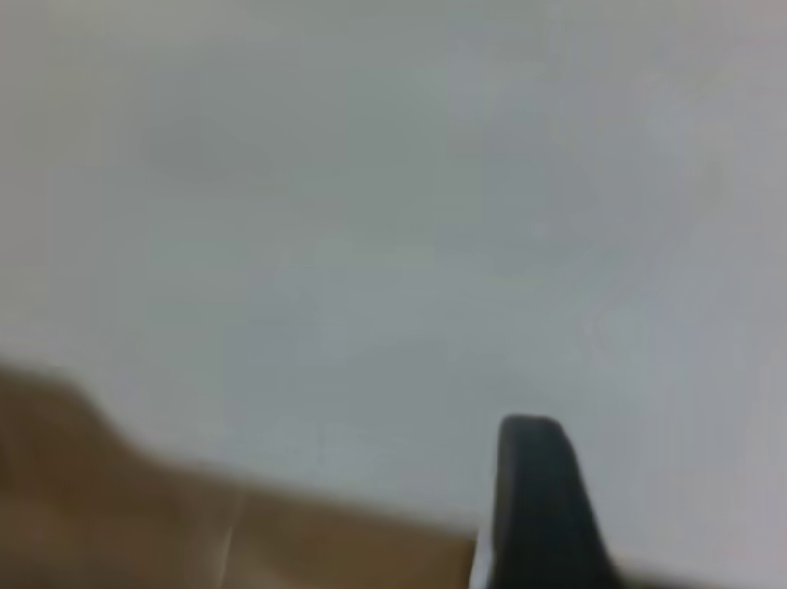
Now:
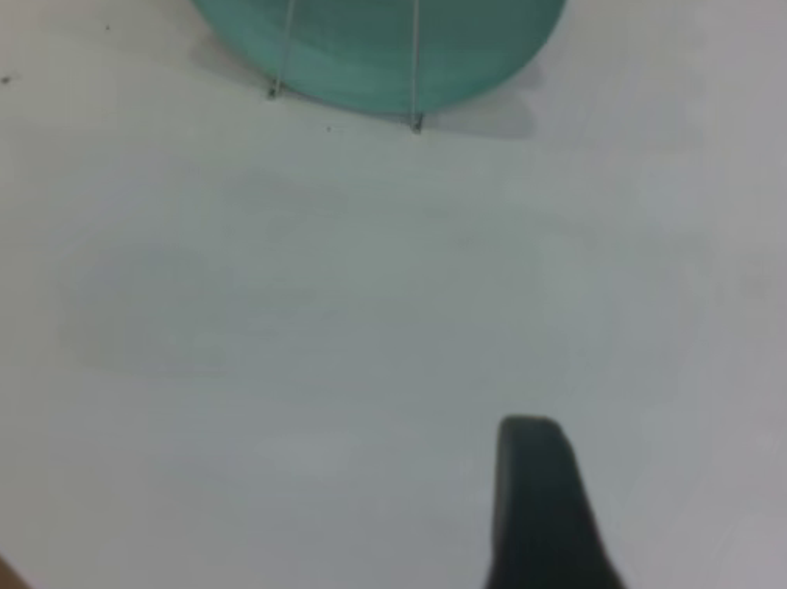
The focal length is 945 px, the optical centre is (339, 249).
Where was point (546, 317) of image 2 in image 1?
[638, 156]
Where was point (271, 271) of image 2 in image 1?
[351, 100]
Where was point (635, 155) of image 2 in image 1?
out of view
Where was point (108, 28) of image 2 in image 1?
out of view
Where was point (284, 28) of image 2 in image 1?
out of view
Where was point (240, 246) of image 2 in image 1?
[319, 72]
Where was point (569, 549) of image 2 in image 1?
on the gripper
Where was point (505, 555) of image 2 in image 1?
on the gripper
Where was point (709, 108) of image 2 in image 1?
out of view
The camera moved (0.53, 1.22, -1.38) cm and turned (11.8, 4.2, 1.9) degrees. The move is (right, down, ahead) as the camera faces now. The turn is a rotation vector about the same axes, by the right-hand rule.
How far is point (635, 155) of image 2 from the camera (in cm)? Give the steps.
In image 1: out of view, so can't triangulate
Depth: about 53.3 cm
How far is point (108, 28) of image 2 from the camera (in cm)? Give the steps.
In image 1: out of view, so can't triangulate
Depth: about 56.0 cm
